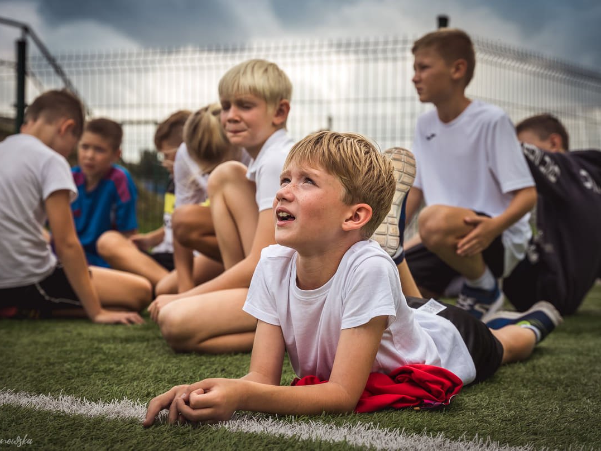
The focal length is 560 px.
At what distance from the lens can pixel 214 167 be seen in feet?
11.2

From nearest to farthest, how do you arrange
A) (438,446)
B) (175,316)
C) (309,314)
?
(438,446) → (309,314) → (175,316)

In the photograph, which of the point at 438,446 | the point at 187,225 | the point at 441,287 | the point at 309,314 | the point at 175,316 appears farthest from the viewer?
the point at 441,287

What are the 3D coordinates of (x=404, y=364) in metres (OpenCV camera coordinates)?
(0.31, 0.42, 1.70)

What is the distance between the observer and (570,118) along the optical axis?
8291 millimetres

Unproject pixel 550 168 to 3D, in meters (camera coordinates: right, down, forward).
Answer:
(1.64, -0.38, 3.75)

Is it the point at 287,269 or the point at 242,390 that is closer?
the point at 242,390

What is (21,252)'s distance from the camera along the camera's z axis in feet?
10.8

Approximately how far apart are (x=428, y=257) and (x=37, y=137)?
2.59 meters

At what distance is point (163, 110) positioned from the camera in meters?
7.83

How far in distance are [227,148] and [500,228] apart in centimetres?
164

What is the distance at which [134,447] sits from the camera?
1.25 metres

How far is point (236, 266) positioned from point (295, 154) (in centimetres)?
103

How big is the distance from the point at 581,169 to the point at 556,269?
0.80m

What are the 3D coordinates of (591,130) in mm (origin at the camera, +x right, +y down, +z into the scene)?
(4434, -1440, 8702)

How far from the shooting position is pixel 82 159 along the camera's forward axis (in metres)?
4.33

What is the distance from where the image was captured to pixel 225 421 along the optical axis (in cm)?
142

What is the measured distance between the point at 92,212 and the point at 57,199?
4.28ft

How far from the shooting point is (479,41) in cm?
692

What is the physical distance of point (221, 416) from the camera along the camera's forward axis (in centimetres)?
132

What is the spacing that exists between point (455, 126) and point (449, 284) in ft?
3.66

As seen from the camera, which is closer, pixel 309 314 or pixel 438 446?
pixel 438 446
